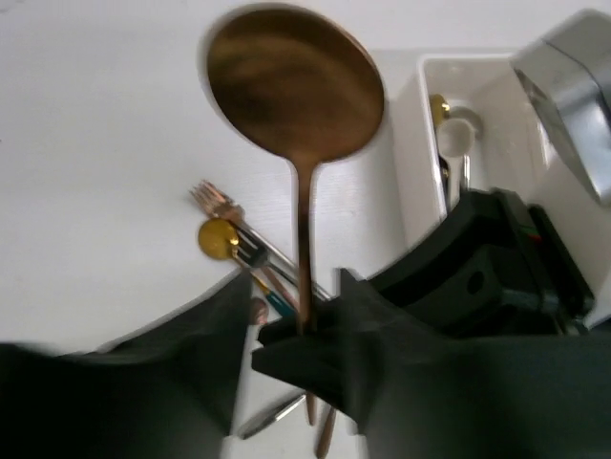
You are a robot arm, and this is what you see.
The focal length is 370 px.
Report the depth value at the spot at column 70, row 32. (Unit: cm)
Around 38.1 centimetres.
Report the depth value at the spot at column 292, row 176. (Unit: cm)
Around 43.0 centimetres.
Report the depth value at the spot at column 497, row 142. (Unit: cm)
Around 46.1 centimetres.
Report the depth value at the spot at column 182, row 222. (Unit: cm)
Around 39.6 centimetres.
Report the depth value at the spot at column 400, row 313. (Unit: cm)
Around 9.5 centimetres.
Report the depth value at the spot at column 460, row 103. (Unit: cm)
Around 48.5 centimetres.
